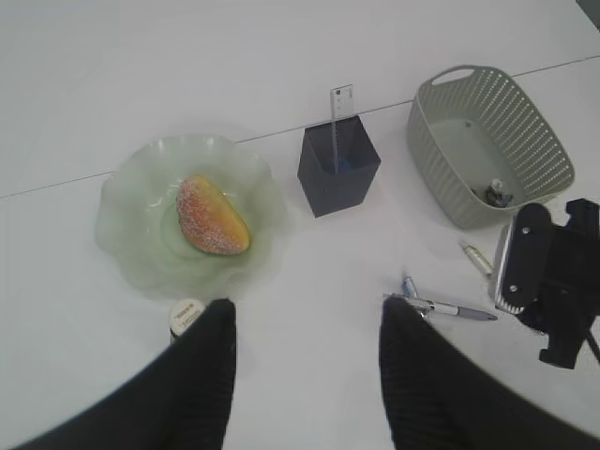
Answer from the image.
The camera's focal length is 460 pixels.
50 cm: is the plate at <127, 244> wider than that? Yes or no?
No.

How much jaw opening does the bread at <213, 216> require?
About 6.9 cm.

How far off is the plate at <127, 244> from whoever took this picture?
About 55.0 cm.

Let me know the length of the bread at <213, 216>.
About 10.6 cm.

